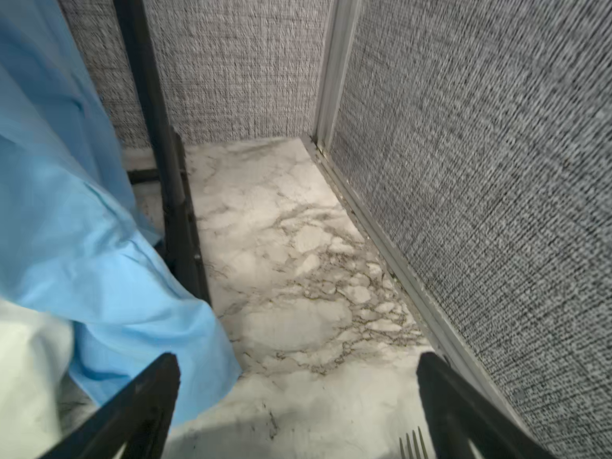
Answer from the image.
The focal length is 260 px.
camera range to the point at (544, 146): 24 cm
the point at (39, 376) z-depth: 18 cm
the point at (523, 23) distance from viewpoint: 24 cm
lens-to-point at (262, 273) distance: 32 cm
